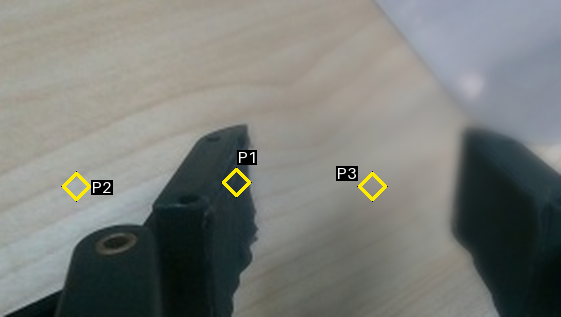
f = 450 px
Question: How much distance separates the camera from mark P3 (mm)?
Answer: 136 millimetres

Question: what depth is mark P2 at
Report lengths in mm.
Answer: 137 millimetres

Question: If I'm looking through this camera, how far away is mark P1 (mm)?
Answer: 90 millimetres

